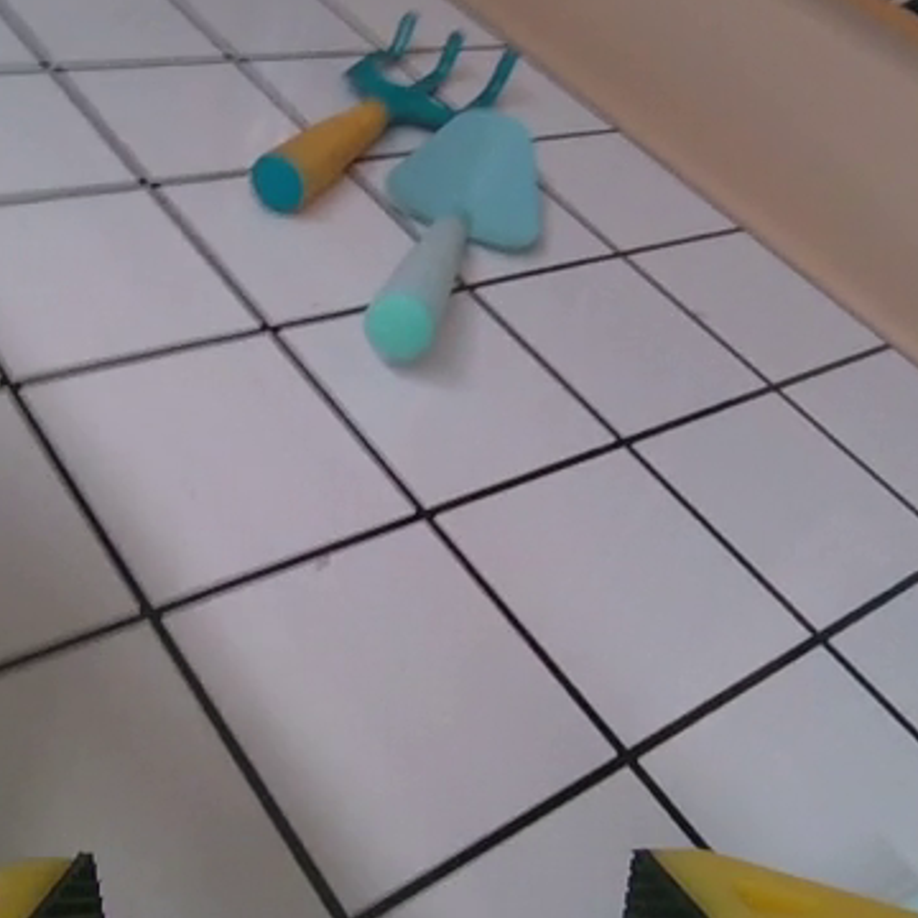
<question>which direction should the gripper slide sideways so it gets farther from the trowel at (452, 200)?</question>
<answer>left</answer>
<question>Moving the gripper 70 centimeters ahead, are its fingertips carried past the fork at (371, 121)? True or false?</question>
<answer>True.</answer>
